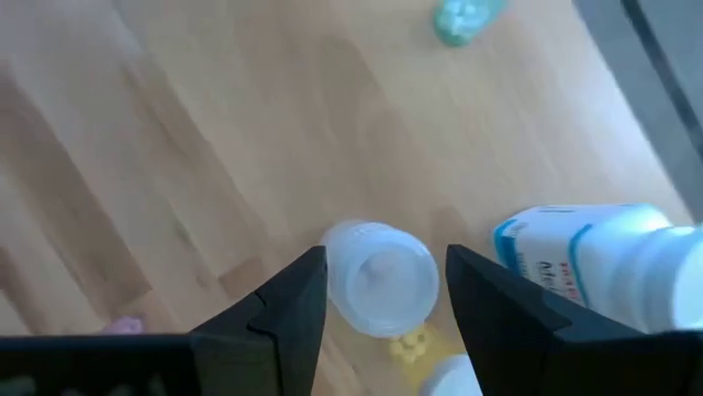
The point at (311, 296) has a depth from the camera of 8.1 cm.
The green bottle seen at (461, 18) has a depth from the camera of 16.2 cm.
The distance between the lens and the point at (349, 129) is 16.4 cm.
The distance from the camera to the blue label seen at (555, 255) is 13.0 cm.
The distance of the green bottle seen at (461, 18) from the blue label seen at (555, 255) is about 11.1 cm.
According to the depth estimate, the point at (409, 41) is 17.1 cm from the camera.
